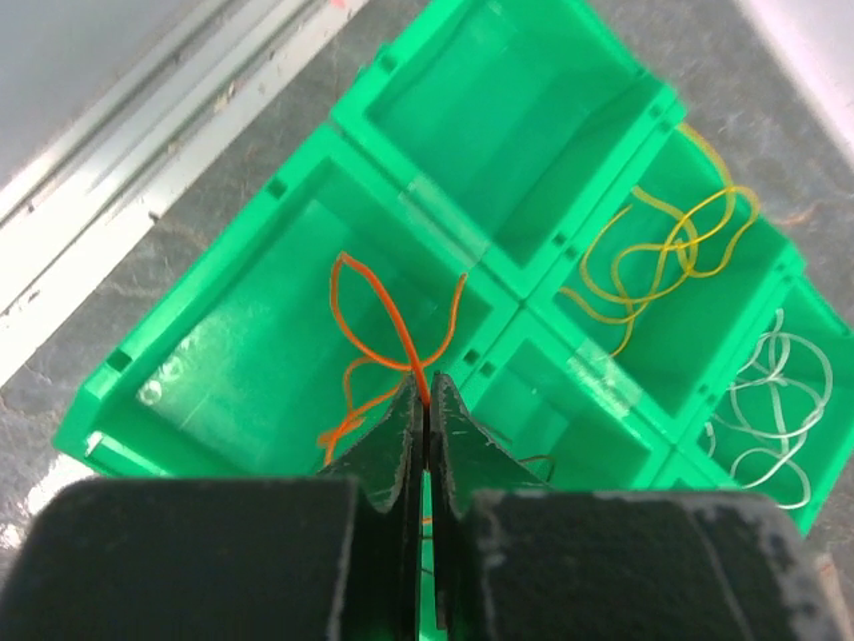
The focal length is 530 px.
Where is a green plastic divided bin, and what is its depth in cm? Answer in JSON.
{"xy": [505, 110], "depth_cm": 32.3}
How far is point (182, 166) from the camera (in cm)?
26.9
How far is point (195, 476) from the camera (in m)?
0.24
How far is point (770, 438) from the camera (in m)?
0.35
